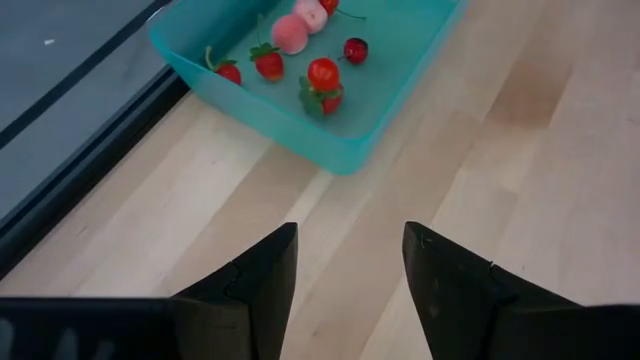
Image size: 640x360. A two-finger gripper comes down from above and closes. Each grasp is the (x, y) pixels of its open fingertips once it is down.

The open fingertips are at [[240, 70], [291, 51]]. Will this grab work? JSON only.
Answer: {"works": false, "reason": "blocked"}

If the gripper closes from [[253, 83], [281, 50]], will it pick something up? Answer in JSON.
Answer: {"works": false, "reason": "blocked"}

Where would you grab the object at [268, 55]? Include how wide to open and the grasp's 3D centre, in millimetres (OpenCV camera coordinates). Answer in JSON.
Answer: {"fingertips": [[233, 70], [302, 64]], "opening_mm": 64, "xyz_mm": [-50, -106, 296]}

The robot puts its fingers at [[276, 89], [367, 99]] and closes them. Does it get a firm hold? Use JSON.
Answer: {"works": true}

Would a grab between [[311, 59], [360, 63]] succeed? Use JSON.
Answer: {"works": false, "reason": "finger_hits_object"}

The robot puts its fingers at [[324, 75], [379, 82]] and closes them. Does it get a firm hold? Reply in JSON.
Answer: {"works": false, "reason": "misses"}

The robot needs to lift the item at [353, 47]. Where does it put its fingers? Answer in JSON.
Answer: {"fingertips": [[332, 54], [378, 57]]}

